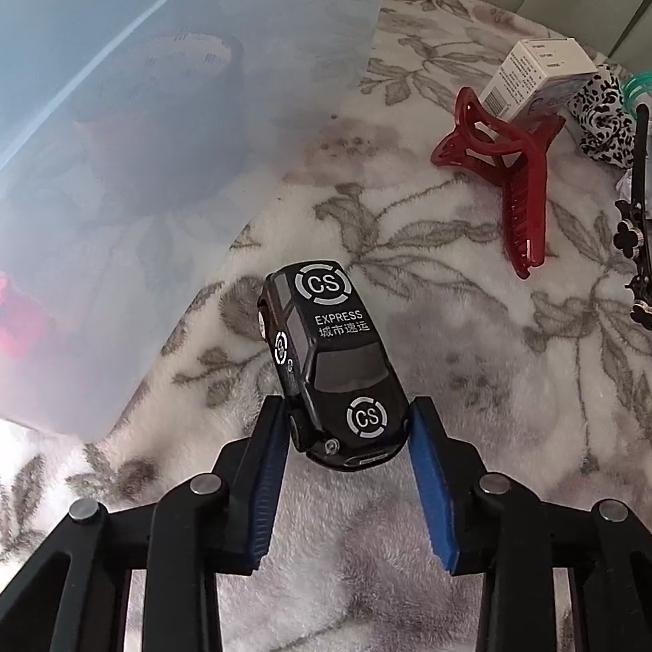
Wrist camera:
the black toy car length estimate	0.063 m
closest between the black toy car and the black headband	The black toy car
the black toy car width estimate	0.032 m
spatial distance the black toy car near (340, 385) to the black headband near (632, 240)	0.135 m
